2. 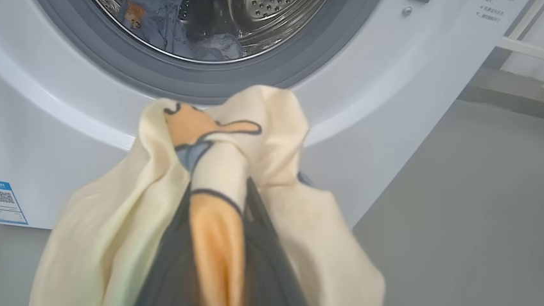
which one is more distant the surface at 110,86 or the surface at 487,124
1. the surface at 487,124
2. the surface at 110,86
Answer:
1. the surface at 487,124
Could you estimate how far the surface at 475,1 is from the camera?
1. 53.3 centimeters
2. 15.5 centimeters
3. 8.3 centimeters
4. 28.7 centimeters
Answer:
4. 28.7 centimeters
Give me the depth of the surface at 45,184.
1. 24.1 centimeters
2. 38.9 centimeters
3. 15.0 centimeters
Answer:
2. 38.9 centimeters
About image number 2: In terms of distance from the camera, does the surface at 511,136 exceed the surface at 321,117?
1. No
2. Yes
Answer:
2. Yes
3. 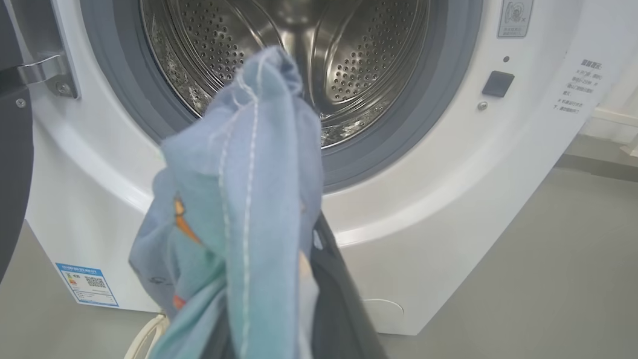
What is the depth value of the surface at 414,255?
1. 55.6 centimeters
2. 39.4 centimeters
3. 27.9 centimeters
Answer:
2. 39.4 centimeters
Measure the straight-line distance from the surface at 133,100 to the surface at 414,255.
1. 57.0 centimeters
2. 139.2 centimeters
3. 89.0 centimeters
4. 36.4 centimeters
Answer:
4. 36.4 centimeters
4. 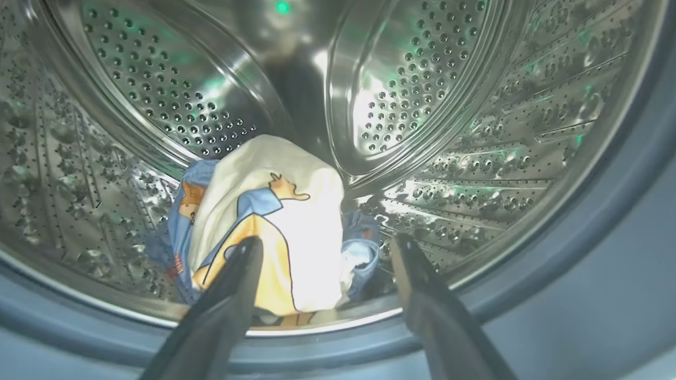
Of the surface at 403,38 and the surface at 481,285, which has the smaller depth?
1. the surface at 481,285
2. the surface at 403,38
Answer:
1. the surface at 481,285
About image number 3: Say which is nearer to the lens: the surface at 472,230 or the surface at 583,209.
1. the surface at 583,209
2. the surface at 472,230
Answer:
2. the surface at 472,230
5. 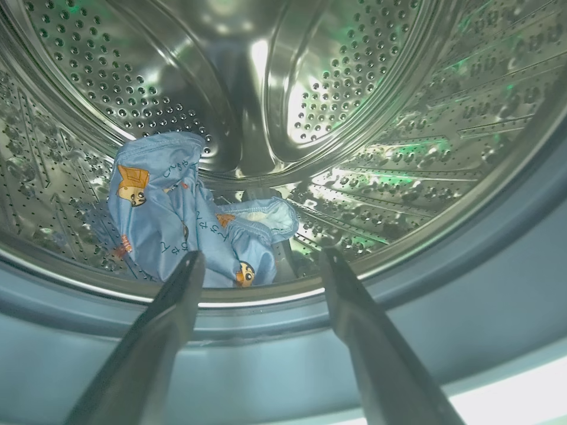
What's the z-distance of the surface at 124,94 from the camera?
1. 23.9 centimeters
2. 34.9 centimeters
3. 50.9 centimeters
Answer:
2. 34.9 centimeters
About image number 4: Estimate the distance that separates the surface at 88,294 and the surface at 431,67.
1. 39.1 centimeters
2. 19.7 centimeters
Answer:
1. 39.1 centimeters
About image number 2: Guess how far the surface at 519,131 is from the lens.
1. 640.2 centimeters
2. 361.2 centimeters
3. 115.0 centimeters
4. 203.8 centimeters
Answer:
3. 115.0 centimeters
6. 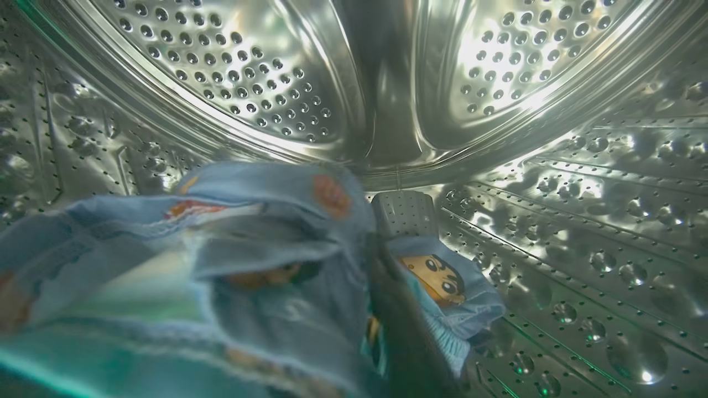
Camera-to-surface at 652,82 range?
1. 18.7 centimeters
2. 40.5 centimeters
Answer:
1. 18.7 centimeters
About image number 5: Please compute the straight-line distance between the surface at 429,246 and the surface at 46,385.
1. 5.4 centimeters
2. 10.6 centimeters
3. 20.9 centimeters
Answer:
3. 20.9 centimeters
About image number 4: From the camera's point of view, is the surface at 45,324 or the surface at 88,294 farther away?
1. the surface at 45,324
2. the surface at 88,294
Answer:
2. the surface at 88,294
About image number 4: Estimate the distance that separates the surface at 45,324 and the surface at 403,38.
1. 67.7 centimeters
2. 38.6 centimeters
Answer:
2. 38.6 centimeters
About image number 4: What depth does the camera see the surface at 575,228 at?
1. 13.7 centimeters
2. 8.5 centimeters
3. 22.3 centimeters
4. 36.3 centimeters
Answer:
1. 13.7 centimeters
